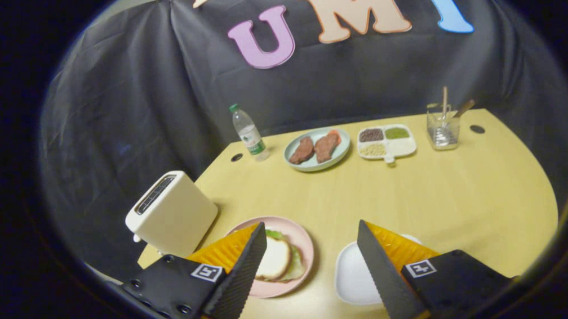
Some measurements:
How far is the cream toaster at column 171, row 214 from where the picture was taken? 34.9 cm
Order the white tray at column 353, row 277 and the spot at column 273, row 20 by distance to the camera: which is closest? the white tray at column 353, row 277
Hey, which is nearer the camera, the pink plate at column 304, row 243 or the spot at column 425, row 162? the pink plate at column 304, row 243
how far apart the yellow table at column 456, row 193 and the spot at column 425, row 162 12.3 cm
Which is at a greater distance from the camera, the spot at column 220, row 184 or the yellow table at column 456, row 193? the spot at column 220, row 184
How far is the spot at column 236, row 138 from me, looking through this camera? 98.7 cm
Which of the spot at column 217, row 130 and the spot at column 377, row 167 is at the greater distance from the camera? the spot at column 217, row 130
